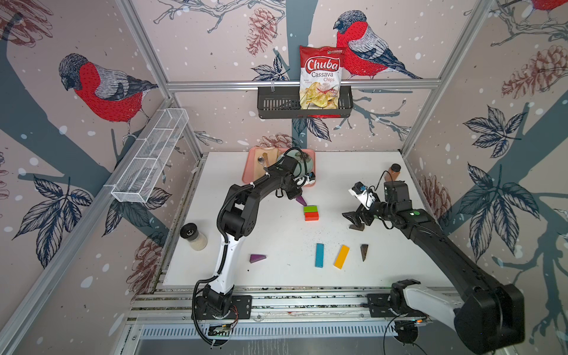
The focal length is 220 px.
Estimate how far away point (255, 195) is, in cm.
60.1
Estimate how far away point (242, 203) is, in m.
0.642
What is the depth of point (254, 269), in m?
0.839
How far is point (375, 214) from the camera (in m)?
0.701
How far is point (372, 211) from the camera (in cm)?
70.8
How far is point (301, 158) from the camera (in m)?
1.188
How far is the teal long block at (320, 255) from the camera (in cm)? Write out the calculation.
Physical span ≈ 9.4 cm
Edge pixels: (320, 243), (320, 267)
Span in pixels = 267 − 243 = 24 px
Depth = focal length × physical span / span in pixels = 220 × 9.4 / 24 = 86.2 cm
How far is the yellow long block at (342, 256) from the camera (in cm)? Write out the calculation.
Physical span ≈ 9.7 cm
Edge pixels: (337, 267), (346, 245)
Span in pixels = √((346 − 337)² + (267 − 245)²) = 24 px
Depth = focal length × physical span / span in pixels = 220 × 9.7 / 24 = 88.9 cm
